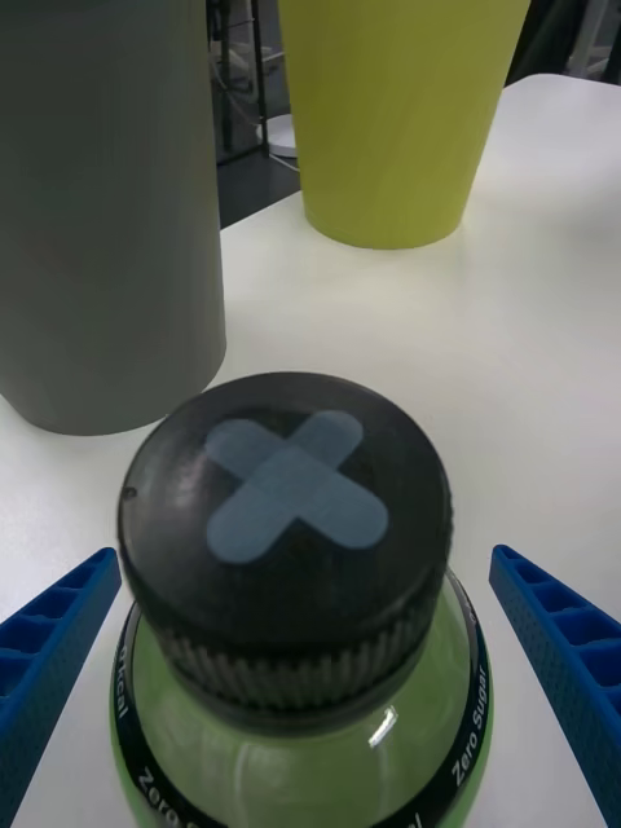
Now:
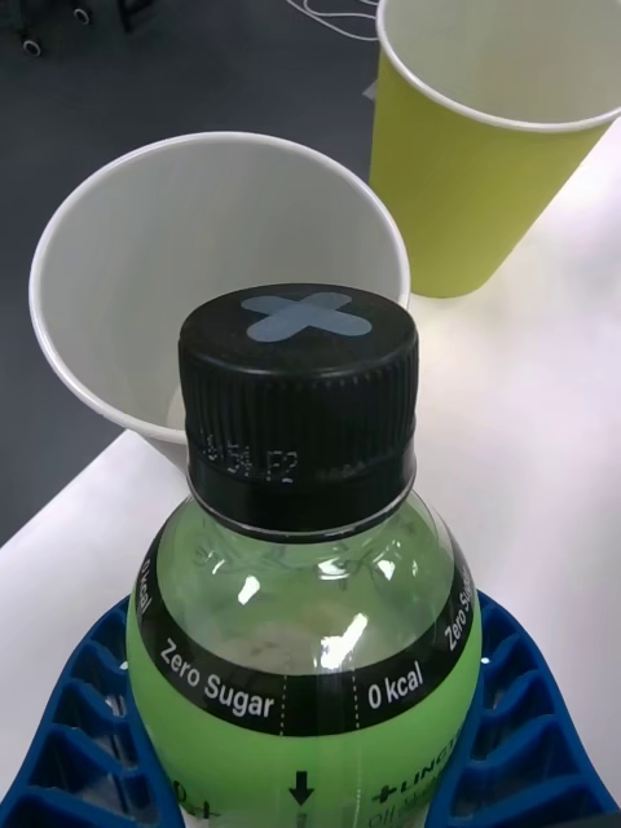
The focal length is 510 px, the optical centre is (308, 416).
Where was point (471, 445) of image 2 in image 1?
[417, 382]
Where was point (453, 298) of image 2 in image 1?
[401, 249]
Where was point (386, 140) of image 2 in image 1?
[282, 22]
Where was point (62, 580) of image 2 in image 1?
out of view
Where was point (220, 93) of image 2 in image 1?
hidden
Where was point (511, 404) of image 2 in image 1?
[476, 341]
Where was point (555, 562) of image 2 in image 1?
[555, 529]
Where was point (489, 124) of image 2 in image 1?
out of view
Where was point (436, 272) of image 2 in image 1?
[369, 201]
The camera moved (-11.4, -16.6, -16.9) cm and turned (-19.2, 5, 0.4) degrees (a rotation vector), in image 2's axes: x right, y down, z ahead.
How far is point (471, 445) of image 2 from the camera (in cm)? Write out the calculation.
Same point in image 1: (417, 382)
Lens distortion: small
Corrected for the turn = (417, 382) rotated by (19.2, -5, -0.4) degrees = (377, 201)
Disparity in y = 201 - 445 = -244 px
Pixels from centre = 201 - 416 = -215 px
Depth = (focal length × move down - pixels from centre × move ahead) / disparity = (510 × (-16.6) - (-215) × (-16.9)) / (-244) = (-8466 - 3633.5) / (-244) = -12099.5 / (-244) = 49.6 cm
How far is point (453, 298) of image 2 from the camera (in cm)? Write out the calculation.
Same point in image 1: (401, 249)
Lens distortion: small
Corrected for the turn = (401, 249) rotated by (19.2, -5, -0.4) degrees = (367, 31)
Disparity in y = 31 - 298 = -267 px
Pixels from centre = 31 - 416 = -385 px
Depth = (focal length × move down - pixels from centre × move ahead) / disparity = (510 × (-16.6) - (-385) × (-16.9)) / (-267) = (-8466 - 6506.5) / (-267) = -14972.5 / (-267) = 56.1 cm
